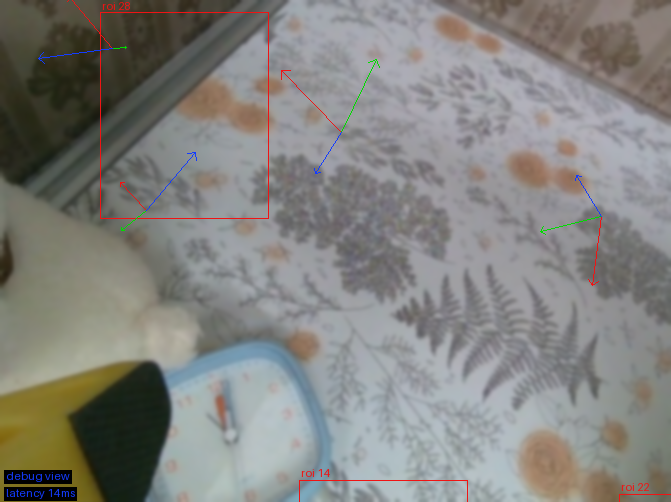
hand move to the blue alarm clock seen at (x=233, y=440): 9.3 cm to the left, then 15.8 cm down, then 11.3 cm forward
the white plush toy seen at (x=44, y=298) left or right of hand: Left
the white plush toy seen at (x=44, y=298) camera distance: 21.6 cm
